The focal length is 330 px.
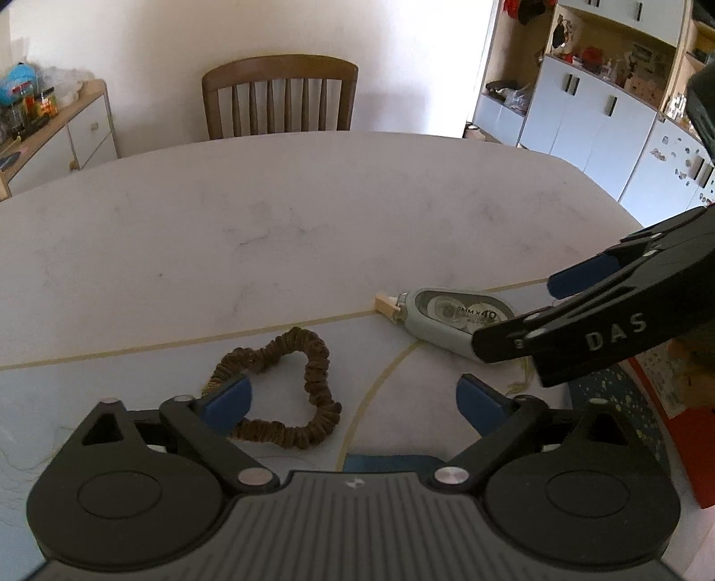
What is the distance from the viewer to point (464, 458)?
0.064 m

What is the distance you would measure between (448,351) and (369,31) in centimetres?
108.2

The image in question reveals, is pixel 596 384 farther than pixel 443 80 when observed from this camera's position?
No

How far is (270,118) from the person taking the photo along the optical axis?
0.913 m

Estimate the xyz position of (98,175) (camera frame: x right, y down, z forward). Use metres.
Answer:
(-0.327, -0.155, 0.314)

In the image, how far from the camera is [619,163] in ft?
4.798

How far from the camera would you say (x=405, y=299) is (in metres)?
0.208

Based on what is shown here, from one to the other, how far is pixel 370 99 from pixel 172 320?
1.097 metres

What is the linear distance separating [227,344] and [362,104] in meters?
1.095

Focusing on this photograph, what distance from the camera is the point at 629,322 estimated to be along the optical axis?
7.9 cm

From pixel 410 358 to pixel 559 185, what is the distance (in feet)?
1.324

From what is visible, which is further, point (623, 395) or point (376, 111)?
point (376, 111)

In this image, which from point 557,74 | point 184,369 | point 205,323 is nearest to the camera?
point 184,369

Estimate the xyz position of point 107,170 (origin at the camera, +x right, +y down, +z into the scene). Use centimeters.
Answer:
(-31.8, -16.3, 32.2)

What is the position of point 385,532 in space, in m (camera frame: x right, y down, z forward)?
(0.005, 0.036, 0.043)

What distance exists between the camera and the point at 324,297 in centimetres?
22.2

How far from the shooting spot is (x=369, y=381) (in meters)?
0.184

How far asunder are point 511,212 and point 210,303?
0.309m

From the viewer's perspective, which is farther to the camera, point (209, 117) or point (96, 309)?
point (209, 117)

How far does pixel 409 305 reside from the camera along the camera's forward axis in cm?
20.4

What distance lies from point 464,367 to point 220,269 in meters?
0.179

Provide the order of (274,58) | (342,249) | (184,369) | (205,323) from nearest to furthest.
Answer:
(184,369)
(205,323)
(342,249)
(274,58)

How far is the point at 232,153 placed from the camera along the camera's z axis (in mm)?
353
